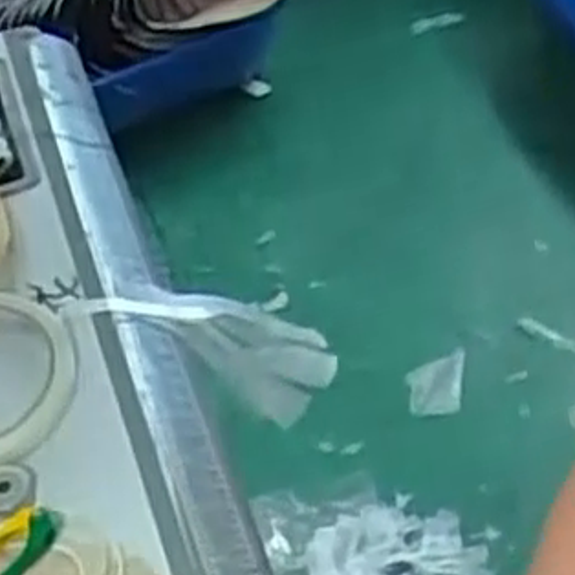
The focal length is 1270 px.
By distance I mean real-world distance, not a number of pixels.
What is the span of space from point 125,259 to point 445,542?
763 mm

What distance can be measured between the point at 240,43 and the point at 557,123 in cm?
41.8

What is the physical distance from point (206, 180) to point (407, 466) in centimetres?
50.3

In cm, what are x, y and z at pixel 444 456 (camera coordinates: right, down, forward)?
(16.9, 18.3, 137.5)

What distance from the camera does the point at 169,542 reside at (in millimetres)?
493

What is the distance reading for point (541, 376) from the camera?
141.3 centimetres

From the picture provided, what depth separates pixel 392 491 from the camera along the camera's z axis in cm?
135.3

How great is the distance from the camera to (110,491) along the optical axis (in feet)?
1.67

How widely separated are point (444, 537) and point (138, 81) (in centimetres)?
70.4

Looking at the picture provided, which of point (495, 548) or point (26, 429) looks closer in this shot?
point (26, 429)

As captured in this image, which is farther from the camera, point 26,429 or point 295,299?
point 295,299

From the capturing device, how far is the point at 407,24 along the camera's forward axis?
1749 millimetres

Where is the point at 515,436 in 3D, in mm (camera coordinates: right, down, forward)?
(246, 162, 1381)

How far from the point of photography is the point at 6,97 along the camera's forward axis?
687 mm

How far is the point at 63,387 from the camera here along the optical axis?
54.9cm

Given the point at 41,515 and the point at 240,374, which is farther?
the point at 240,374

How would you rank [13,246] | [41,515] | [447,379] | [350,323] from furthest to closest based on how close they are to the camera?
[350,323], [447,379], [13,246], [41,515]

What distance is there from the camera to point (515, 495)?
4.381ft

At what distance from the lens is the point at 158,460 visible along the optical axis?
527 mm

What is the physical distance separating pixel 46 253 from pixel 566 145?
1073 millimetres

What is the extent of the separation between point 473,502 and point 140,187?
58.4cm

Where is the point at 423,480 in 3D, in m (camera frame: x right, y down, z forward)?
(0.145, 0.206, 1.358)

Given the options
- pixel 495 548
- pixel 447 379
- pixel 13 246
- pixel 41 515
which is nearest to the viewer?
pixel 41 515
